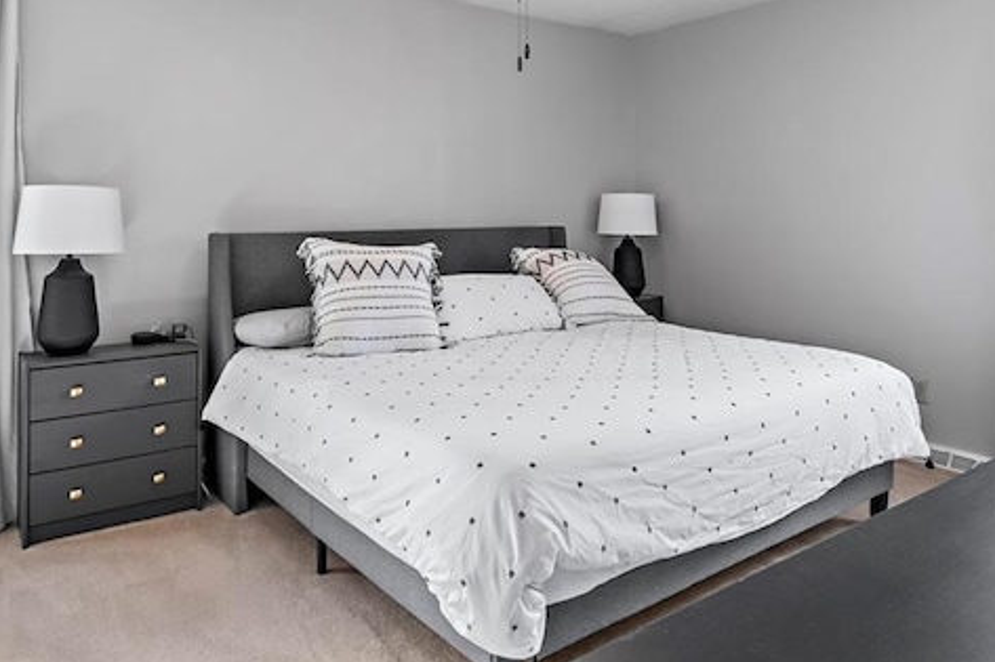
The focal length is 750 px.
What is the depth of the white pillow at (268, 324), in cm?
342.0
